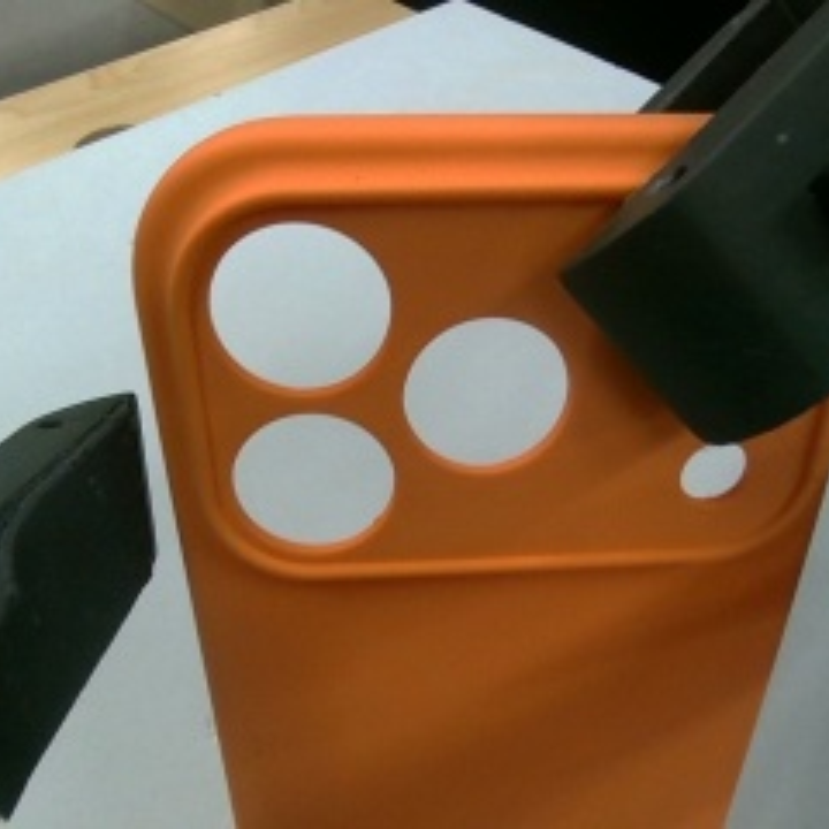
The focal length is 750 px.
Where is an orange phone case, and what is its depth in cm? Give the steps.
Position in the image: (488, 664)
Edge pixels: (170, 471), (827, 471)
Apparent span = 827 − 170 = 657 px
Physical span ≈ 5.6 cm
Depth = focal length × physical span / apparent span = 750 × 5.6 / 657 = 6.4 cm
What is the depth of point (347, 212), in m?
0.066
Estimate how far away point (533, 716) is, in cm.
8.4
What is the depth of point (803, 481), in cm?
6.6
